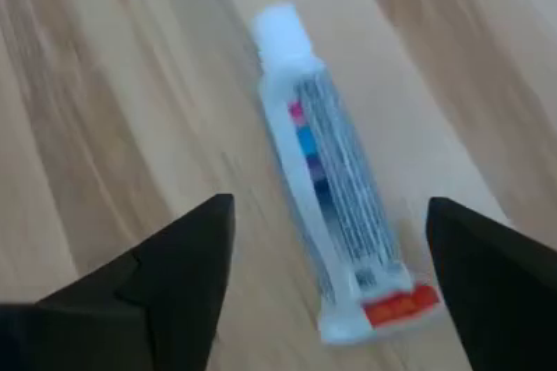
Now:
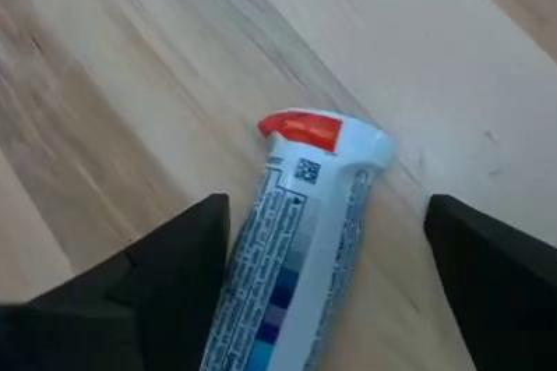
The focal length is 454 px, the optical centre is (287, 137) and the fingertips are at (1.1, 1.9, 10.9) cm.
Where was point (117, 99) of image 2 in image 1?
[125, 107]
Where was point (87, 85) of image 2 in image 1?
[106, 87]
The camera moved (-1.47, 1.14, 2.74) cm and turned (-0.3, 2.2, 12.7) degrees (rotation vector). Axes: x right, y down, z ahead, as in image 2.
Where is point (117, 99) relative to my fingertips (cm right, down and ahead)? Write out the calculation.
In image 1: (125, 107)
Lens distortion: small
With the camera's turn undone = (125, 107) rotated by (0.3, -2.2, -12.7) degrees = (102, 143)
Shift in y = 143 - 99 = 44 px
Pixels from centre = 143 - 137 = 6 px
Depth = (focal length * move down - pixels from centre * move ahead) / shift = (454 * 1.14 - 6 * 2.74) / 44 = (517.56 - 16.44) / 44 = 501.12 / 44 = 11.4 cm
Right of the camera = (x - centre x) * depth / focal length = (117 - 287) * 11.4 / 454 = -4.3 cm
Down from the camera = (y - centre y) * depth / focal length = (99 - 137) * 11.4 / 454 = -1.0 cm
Offset = (right, down, depth) - fingertips = (-4.3, -1.0, 11.4) - (1.1, 1.9, 10.9) = (-5.4, -2.9, 0.5) cm
Would closing now pinch that exact spot? no
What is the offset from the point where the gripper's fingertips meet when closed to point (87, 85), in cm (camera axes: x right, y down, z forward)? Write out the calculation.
In image 1: (106, 87)
Lens distortion: small
With the camera's turn undone = (106, 87) rotated by (0.3, -2.2, -12.7) degrees = (79, 127)
Shift in y = 127 - 85 = 42 px
Pixels from centre = 127 - 137 = -10 px
Depth = (focal length * move down - pixels from centre * move ahead) / shift = (454 * 1.14 - (-10) * 2.74) / 42 = (517.56 - (-27.4)) / 42 = 544.96 / 42 = 13.0 cm
Right of the camera = (x - centre x) * depth / focal length = (87 - 287) * 13.0 / 454 = -5.7 cm
Down from the camera = (y - centre y) * depth / focal length = (85 - 137) * 13.0 / 454 = -1.5 cm
Offset = (right, down, depth) - fingertips = (-5.7, -1.5, 13.0) - (1.1, 1.9, 10.9) = (-6.8, -3.4, 2.1) cm
Would closing now pinch that exact spot? no
